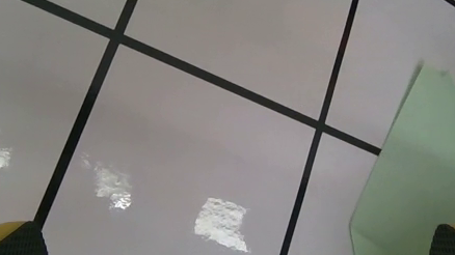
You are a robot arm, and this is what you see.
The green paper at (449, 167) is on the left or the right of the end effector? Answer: Right!
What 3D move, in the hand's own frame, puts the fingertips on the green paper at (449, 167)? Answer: Right 11.7 cm, then down 6.4 cm, then forward 11.4 cm
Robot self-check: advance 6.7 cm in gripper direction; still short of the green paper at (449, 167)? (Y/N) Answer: Y
